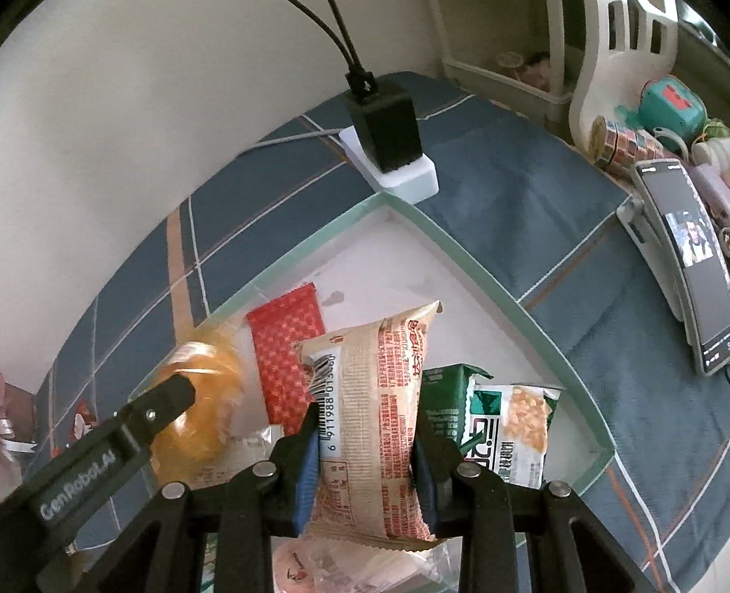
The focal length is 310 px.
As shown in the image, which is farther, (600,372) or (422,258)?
(422,258)

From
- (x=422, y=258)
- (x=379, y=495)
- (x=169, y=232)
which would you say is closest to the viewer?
(x=379, y=495)

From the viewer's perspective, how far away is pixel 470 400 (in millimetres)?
138

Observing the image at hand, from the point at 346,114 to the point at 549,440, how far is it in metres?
0.458

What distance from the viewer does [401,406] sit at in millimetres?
95

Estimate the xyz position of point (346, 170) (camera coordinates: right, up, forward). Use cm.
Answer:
(-2.1, 14.5, 33.3)

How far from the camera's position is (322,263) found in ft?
0.877

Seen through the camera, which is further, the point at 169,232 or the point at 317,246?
the point at 169,232

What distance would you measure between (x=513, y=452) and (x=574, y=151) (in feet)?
1.038

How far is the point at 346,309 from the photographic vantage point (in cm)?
24.2

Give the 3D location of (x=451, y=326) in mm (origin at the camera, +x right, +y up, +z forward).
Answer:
(59, -20, 202)

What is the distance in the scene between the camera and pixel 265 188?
1.198 ft

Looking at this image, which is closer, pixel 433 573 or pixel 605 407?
pixel 433 573

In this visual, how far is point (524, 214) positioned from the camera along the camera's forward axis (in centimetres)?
24.6

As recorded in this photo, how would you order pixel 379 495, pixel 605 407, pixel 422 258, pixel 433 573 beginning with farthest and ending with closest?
pixel 422 258 → pixel 605 407 → pixel 433 573 → pixel 379 495

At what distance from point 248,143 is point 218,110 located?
0.271 ft

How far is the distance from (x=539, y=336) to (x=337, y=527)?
5.81 inches

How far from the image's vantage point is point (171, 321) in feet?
1.010

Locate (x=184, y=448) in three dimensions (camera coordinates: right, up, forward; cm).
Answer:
(-10.5, -8.6, 14.0)

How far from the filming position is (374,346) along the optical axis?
4.11 inches

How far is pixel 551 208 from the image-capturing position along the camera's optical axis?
24.0 centimetres

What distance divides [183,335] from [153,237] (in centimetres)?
25.3

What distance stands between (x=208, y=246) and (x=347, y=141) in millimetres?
209
